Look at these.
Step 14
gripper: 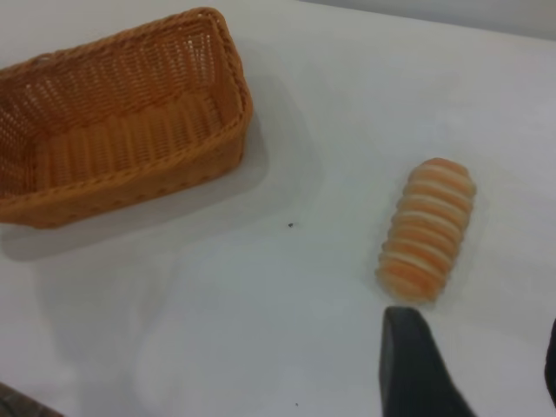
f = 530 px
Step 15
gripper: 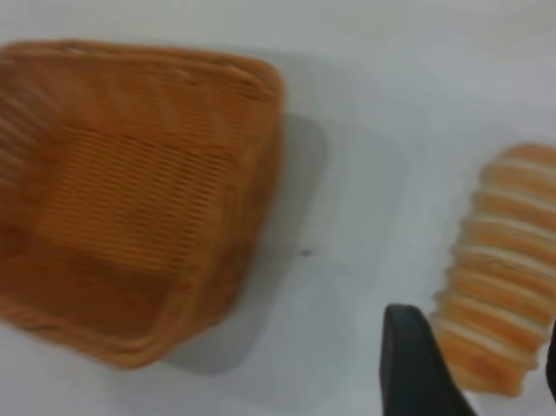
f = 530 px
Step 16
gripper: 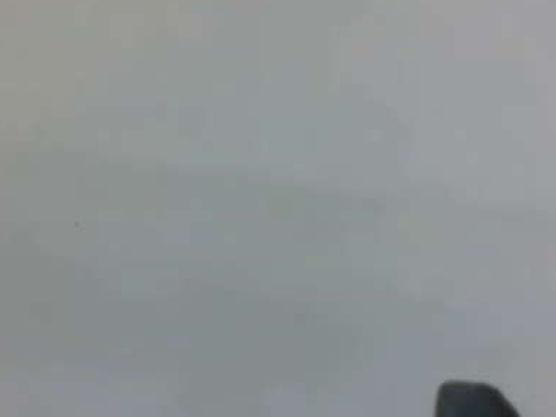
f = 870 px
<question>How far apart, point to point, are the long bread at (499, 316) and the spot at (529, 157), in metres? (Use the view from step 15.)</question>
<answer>0.103 m</answer>
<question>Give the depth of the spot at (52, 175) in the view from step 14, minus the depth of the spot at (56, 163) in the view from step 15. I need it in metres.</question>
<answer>0.095 m</answer>
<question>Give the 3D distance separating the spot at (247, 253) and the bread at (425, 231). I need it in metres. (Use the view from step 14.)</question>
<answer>0.173 m</answer>
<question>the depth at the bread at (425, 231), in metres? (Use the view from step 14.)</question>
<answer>0.467 m</answer>
